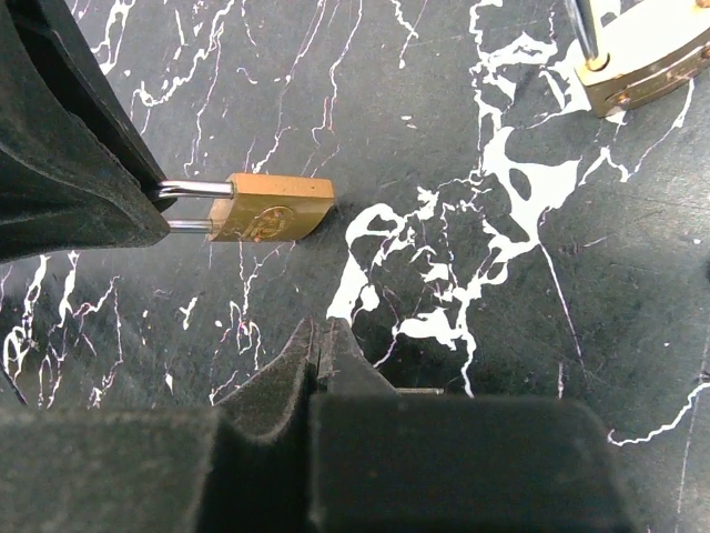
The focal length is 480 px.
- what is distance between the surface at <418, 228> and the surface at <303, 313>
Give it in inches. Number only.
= 2.1
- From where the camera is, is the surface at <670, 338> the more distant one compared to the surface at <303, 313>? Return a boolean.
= False
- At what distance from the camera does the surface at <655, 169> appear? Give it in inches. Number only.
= 4.7
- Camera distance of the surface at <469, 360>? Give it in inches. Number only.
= 5.6
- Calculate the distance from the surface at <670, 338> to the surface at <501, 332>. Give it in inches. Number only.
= 1.6
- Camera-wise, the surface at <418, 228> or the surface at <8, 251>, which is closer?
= surface at <8, 251>
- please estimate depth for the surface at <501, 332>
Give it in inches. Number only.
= 5.4
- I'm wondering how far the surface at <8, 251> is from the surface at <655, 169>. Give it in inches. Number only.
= 6.1
